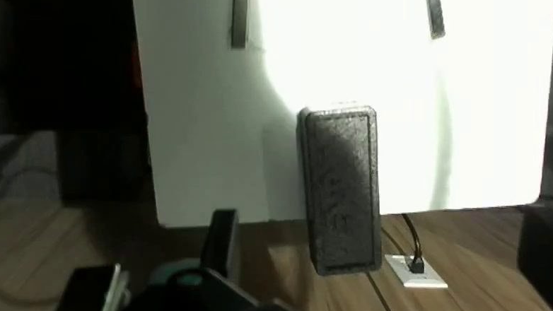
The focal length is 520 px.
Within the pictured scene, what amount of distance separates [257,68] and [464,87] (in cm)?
15.3

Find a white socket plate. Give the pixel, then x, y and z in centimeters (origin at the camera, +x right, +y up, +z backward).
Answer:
(415, 280), at (26.9, -24.3, -99.0)

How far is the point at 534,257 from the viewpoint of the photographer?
0.149 meters

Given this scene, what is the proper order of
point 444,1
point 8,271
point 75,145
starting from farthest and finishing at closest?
point 75,145, point 8,271, point 444,1

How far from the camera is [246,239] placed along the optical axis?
1167 mm

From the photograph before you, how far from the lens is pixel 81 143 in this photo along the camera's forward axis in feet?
4.414

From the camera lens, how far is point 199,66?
14.55 inches

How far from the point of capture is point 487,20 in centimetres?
37.1

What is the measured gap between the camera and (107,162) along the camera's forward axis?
1.362 metres

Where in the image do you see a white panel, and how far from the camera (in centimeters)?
(206, 129), 37.9 centimeters

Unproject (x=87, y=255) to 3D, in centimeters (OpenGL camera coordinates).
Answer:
(-37.0, -19.7, -102.0)

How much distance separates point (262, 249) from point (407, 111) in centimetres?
77.1

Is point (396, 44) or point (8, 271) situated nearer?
point (396, 44)

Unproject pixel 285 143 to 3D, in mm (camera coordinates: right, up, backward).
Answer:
(7, 9, -383)

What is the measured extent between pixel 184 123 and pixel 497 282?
85.2cm

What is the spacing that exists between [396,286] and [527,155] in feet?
2.048

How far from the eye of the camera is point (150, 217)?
127.1 centimetres

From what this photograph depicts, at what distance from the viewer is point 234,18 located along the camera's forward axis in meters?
0.362

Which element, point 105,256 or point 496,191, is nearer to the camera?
point 496,191
